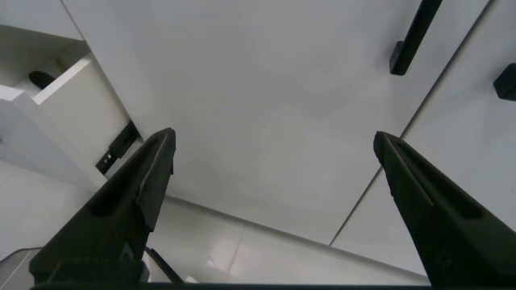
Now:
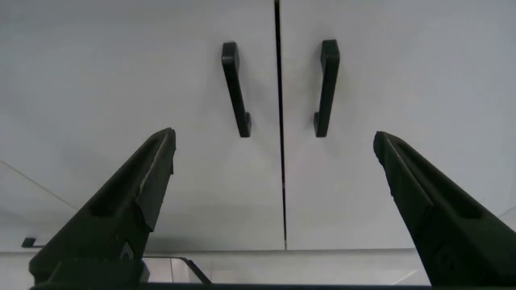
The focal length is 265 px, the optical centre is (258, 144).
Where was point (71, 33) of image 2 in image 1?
out of view
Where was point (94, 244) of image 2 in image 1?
on the gripper
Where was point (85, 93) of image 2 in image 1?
out of view
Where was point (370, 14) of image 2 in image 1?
out of view
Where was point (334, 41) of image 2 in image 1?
out of view
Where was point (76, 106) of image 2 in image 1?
out of view
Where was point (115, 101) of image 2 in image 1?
out of view
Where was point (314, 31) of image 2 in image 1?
out of view
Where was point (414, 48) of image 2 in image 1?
out of view
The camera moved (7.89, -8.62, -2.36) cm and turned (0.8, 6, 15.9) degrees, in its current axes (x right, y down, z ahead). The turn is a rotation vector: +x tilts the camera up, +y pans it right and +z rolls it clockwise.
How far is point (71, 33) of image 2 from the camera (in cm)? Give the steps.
In image 1: out of view, so can't triangulate
Estimated depth ≈ 20.8 cm
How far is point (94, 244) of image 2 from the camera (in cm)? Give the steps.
In image 1: it moves with the camera, so can't triangulate
Estimated depth ≈ 6.5 cm
